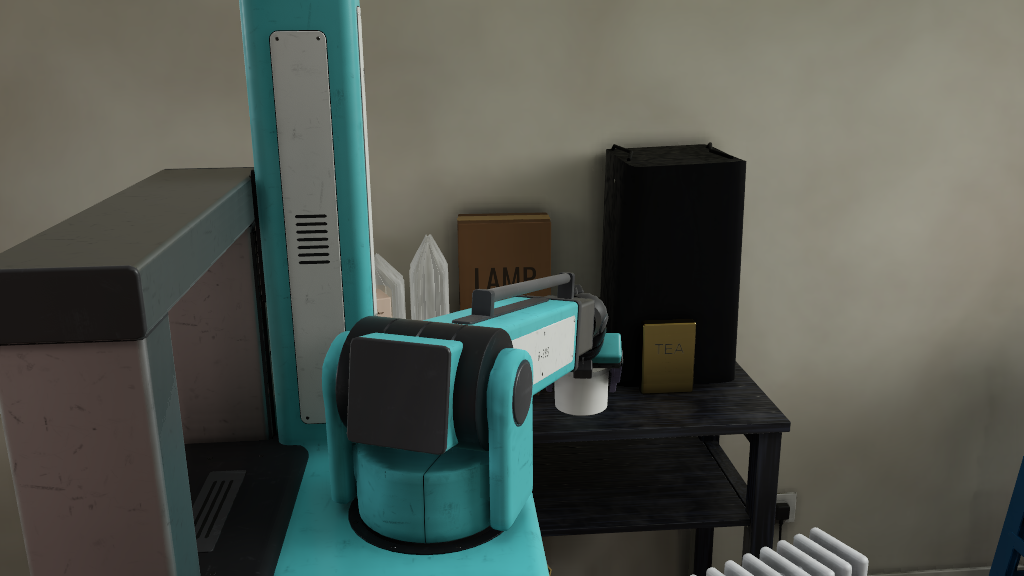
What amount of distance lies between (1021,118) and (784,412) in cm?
86.9

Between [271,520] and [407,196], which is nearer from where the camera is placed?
[271,520]

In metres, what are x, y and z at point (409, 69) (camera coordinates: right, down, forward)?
(-0.219, -0.467, 1.905)

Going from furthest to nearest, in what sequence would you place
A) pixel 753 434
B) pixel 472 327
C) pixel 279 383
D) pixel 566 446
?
pixel 566 446 > pixel 753 434 > pixel 279 383 > pixel 472 327

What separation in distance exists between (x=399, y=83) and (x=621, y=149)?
49.5 cm

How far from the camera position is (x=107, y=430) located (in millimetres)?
596

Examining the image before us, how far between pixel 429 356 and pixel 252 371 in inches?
11.87

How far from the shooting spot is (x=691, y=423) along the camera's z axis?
67.38 inches

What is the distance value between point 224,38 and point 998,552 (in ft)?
7.03

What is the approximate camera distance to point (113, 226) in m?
0.68

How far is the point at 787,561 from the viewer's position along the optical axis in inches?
61.18

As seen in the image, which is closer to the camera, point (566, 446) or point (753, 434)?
point (753, 434)

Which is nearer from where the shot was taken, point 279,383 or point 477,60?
point 279,383

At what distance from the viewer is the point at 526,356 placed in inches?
31.63

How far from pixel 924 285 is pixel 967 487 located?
0.58 meters

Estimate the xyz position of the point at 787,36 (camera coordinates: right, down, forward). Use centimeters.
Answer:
(60.2, -55.0, 195.0)

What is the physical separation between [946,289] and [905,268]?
0.12 m

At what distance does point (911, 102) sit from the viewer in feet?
6.61

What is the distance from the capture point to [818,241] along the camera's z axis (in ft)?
6.85

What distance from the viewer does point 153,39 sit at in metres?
1.85

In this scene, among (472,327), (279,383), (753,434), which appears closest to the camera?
(472,327)

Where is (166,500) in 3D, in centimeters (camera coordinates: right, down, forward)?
(-23.9, 14.7, 61.8)

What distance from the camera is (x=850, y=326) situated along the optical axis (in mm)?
2156
